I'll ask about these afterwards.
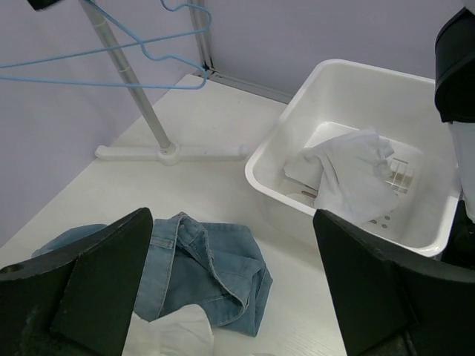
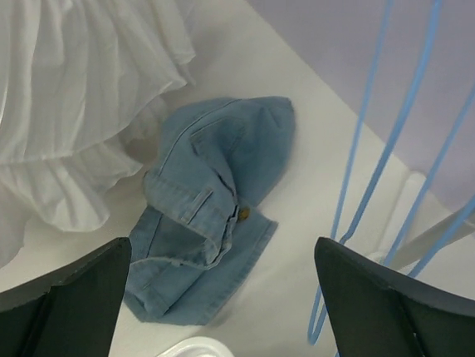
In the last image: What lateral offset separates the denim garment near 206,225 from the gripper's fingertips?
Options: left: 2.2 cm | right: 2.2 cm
left: 2.2 cm
